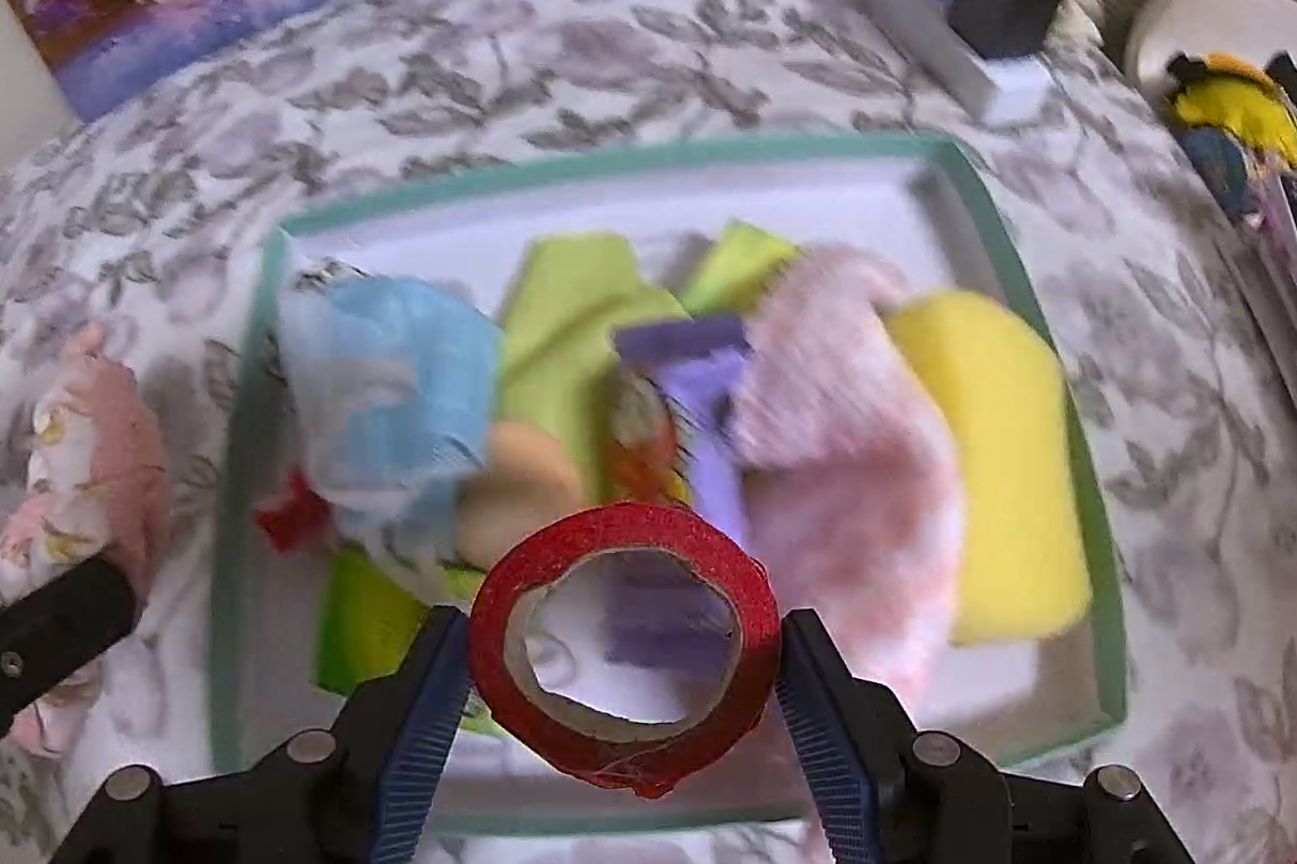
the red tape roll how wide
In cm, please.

about 5.5 cm

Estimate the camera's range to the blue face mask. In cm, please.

about 18.4 cm

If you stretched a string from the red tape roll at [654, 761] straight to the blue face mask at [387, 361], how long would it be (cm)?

about 13.3 cm

